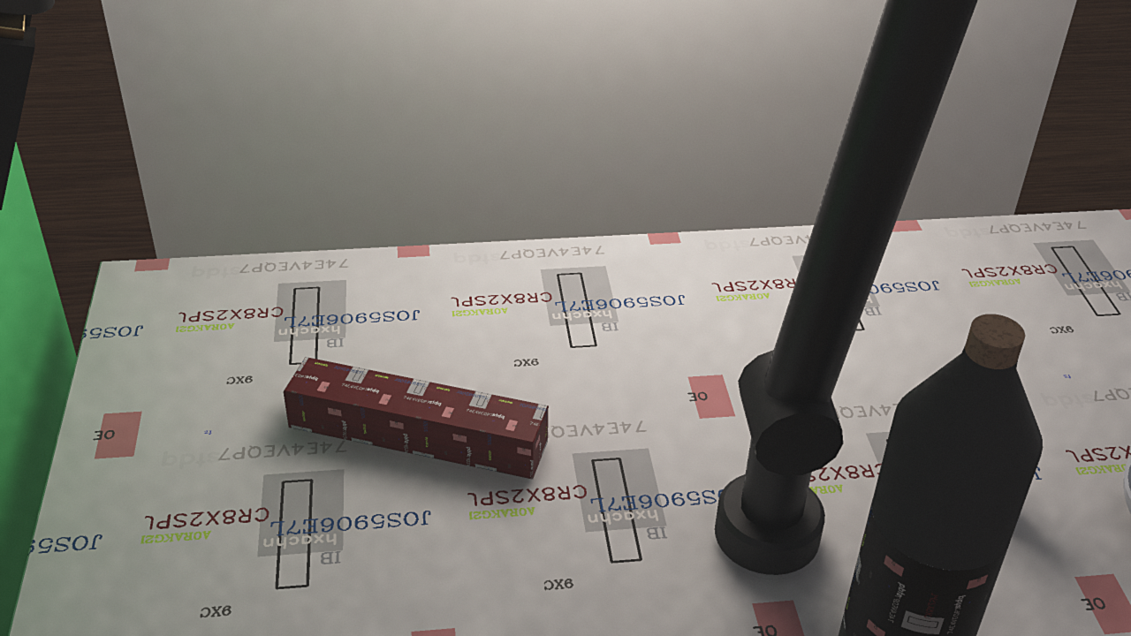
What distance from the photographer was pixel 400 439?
3.560 feet

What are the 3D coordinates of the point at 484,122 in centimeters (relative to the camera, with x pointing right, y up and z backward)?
(-9.5, 22.9, -154.8)

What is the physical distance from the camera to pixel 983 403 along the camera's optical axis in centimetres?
75.4

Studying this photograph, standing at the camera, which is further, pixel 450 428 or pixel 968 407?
pixel 450 428

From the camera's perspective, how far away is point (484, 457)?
107.2cm

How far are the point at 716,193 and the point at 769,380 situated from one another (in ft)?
2.492

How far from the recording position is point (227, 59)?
57.39 inches

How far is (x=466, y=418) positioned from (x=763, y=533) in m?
0.254

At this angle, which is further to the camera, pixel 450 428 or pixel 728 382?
pixel 728 382

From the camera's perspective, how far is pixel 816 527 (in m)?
0.996

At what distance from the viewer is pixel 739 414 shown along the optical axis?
113.9 centimetres

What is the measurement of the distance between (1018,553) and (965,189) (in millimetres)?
771

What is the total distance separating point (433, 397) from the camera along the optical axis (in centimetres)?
108.4

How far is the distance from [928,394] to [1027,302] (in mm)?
544

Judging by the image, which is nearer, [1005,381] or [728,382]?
[1005,381]

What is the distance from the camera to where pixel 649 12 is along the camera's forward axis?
1483 mm

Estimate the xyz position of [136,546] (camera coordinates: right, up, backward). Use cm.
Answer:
(-32.8, -17.5, -101.1)
